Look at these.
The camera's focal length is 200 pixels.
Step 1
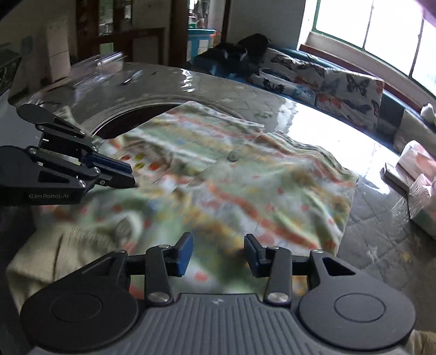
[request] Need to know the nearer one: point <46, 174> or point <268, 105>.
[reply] Point <46, 174> is nearer.
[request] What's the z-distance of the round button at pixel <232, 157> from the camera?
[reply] Close to 26.7 centimetres.
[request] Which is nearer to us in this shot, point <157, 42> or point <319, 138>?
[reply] That would be point <319, 138>.
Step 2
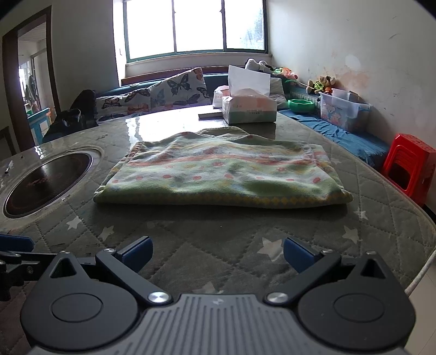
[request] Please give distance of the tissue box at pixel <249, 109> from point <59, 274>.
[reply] They're about 46.8 centimetres apart.
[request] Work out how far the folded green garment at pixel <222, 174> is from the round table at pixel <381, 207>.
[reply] 21.6 centimetres or so.
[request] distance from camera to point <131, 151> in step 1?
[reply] It's 25.8 centimetres away.
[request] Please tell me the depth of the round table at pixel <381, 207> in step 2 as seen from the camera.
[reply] Estimated at 20.1 centimetres.
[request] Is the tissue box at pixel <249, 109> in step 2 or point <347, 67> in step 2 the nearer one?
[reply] The tissue box at pixel <249, 109> in step 2, it seems.
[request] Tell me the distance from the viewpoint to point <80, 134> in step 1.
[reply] It's 17.1 centimetres away.
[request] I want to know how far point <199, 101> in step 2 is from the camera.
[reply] The camera is 187.2 centimetres from point <199, 101> in step 2.
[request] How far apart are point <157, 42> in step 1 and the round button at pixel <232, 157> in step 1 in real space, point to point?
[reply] They're about 284.5 centimetres apart.
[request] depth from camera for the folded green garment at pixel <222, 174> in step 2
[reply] About 23.1 centimetres from the camera.
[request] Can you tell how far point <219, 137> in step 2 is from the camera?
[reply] It's roughly 34.4 centimetres from the lens.
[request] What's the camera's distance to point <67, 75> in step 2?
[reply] It's roughly 150.5 centimetres from the lens.
